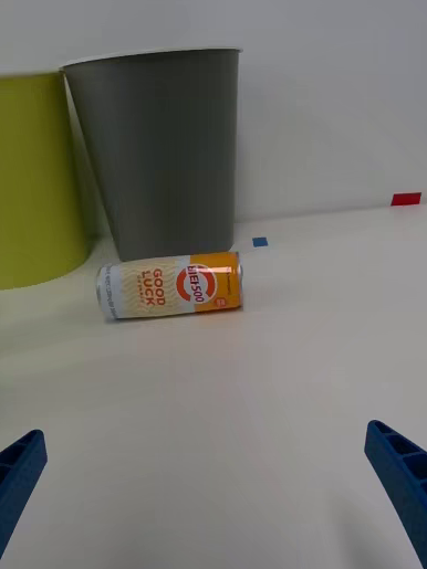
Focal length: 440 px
Q1. Which is farther away in this picture, pixel (101, 417) or pixel (72, 549)?
A1. pixel (101, 417)

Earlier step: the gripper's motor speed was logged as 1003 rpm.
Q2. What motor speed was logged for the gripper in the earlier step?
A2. The logged motor speed was 1003 rpm.

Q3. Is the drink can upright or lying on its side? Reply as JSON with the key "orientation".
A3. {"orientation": "lying on its side"}

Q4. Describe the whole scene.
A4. A white and orange drink can sits on a pale surface in front of a dark grey bin, with a yellow-green bin partly in view on the left. Small blue and red markers are near the white wall behind, and two blue gripper fingers show at the lower edges.

Q5. Can you tell how far the gray bin near (159, 151) is from the camera (millimeters)? Roughly is fine.
A5. 468 mm

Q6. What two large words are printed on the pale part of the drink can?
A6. GOOD LUCK

Q7. In terms of depth, which comes first from the camera: the can near (169, 287) or pixel (4, 420)?
A7. pixel (4, 420)

Q8. What's the z-distance of pixel (211, 472) from the camera (millimeters)? Roughly is fine.
A8. 234 mm

